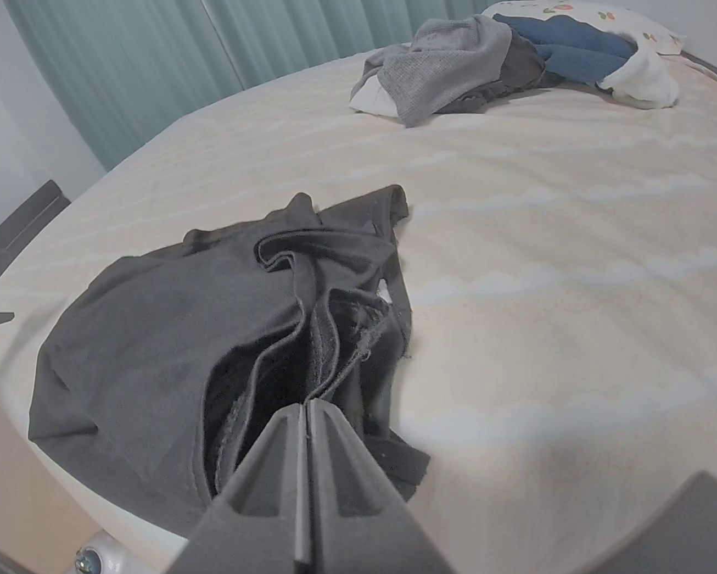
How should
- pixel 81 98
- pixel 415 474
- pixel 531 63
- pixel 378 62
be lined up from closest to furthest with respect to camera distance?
pixel 415 474 → pixel 531 63 → pixel 378 62 → pixel 81 98

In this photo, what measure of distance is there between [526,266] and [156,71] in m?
2.169

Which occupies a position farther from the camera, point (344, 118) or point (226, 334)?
point (344, 118)

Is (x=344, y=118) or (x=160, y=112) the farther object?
(x=160, y=112)

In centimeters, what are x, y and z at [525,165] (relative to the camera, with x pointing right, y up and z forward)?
(14.9, 10.0, 22.3)

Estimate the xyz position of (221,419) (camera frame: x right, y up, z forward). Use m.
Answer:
(-0.062, -0.065, 0.119)

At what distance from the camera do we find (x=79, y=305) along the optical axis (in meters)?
0.179

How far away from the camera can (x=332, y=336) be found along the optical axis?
129mm

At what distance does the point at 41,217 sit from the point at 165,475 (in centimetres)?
261.8

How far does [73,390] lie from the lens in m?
0.132

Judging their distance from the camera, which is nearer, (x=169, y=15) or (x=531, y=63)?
(x=531, y=63)

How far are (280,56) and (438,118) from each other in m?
1.480

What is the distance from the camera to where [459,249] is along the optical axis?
0.182m

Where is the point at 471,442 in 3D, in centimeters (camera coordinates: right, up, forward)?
(4.9, -6.4, 11.1)

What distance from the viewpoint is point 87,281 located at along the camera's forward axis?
26.9cm

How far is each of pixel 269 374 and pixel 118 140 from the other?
2590mm

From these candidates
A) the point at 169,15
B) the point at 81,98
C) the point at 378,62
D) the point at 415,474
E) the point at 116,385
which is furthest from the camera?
the point at 81,98

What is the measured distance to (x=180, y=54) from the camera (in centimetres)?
113.8

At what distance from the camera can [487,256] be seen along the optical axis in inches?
6.80

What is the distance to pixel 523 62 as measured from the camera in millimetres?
288

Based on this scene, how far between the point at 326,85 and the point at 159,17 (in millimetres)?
1504

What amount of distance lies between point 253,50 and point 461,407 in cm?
181.5

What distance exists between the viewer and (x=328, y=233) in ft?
0.544
